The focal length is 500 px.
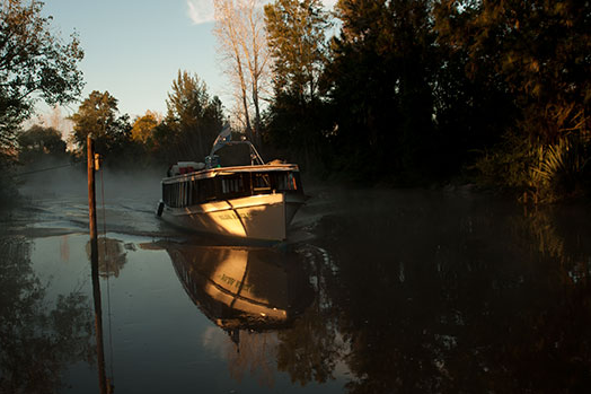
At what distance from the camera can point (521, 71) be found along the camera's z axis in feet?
68.9

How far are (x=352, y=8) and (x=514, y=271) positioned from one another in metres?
34.2

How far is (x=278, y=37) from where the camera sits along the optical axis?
4512 centimetres

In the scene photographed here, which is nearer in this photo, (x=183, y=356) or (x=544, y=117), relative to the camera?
(x=183, y=356)

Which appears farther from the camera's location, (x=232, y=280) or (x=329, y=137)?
(x=329, y=137)

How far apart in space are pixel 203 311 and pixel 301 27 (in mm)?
40431

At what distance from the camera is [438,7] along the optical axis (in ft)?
76.4

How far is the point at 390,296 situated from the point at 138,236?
13.4 metres

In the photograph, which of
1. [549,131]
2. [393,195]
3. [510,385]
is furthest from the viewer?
[393,195]

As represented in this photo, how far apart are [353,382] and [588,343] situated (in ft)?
10.3

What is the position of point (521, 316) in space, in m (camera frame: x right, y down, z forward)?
(3.40, 1.80, 7.56)

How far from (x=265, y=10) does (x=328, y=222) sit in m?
28.3

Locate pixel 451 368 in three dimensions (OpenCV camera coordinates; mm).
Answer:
(1823, 2004, 5854)

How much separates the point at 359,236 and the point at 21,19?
19.2 m

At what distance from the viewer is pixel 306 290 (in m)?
9.95

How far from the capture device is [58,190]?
188 ft

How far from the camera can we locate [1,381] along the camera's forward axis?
5.90 m

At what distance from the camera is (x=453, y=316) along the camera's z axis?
774 cm

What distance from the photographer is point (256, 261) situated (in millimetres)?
13603

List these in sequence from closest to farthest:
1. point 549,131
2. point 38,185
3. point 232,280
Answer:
point 232,280 → point 549,131 → point 38,185

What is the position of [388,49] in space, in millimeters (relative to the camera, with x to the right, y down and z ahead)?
(6896, -10970, 37148)

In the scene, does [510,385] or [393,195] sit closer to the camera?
[510,385]

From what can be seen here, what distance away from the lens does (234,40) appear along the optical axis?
1687 inches
